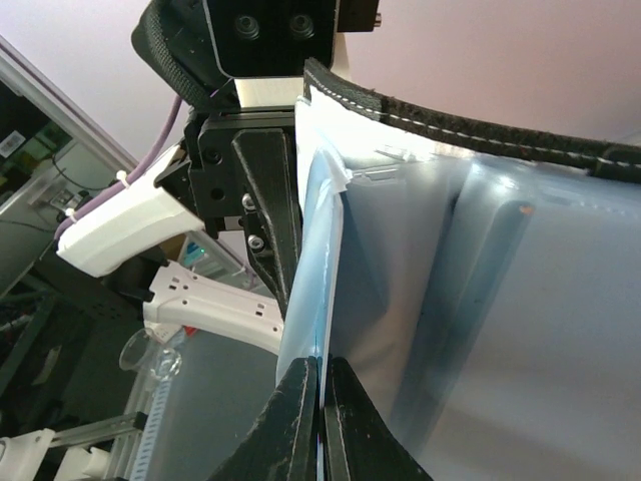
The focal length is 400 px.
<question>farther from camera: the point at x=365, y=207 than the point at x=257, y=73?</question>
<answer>No</answer>
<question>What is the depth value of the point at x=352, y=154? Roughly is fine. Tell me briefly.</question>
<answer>Roughly 9 cm.</answer>
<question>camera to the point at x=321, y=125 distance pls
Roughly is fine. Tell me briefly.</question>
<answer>Depth: 10 cm.</answer>
